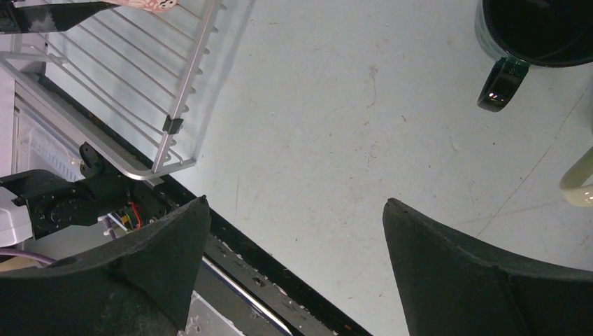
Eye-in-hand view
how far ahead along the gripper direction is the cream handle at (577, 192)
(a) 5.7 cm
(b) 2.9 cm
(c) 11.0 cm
b
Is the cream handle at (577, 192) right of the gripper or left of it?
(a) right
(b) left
a
